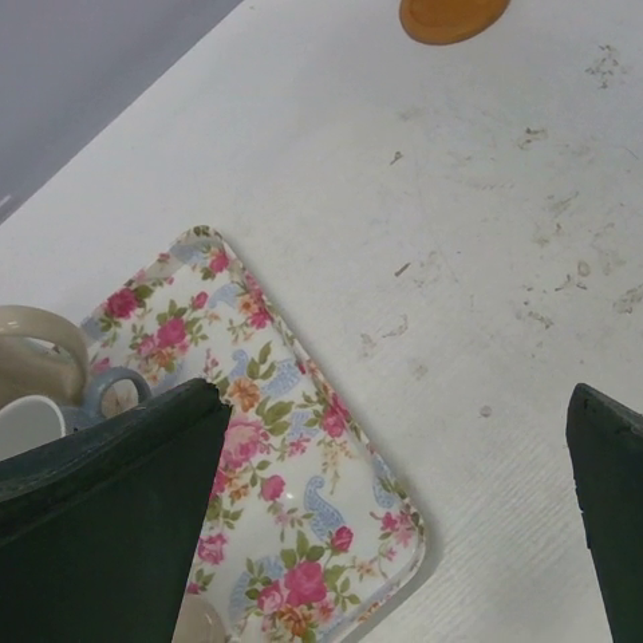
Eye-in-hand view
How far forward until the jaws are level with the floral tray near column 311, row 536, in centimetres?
3.2 centimetres.
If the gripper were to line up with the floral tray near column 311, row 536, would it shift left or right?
Left.
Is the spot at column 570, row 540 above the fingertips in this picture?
No.
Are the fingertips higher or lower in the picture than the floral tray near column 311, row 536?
Higher.
